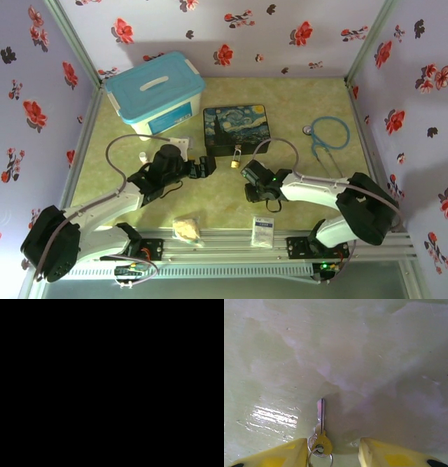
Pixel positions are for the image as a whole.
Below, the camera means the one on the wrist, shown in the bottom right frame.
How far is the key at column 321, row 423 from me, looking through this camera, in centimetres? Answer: 9.4 centimetres
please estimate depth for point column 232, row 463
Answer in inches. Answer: 4.2 inches
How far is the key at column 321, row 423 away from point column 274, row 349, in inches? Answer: 2.1 inches
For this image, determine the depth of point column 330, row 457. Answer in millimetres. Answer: 96 millimetres
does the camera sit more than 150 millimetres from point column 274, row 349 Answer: no
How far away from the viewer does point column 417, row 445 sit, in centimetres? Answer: 8.9 centimetres
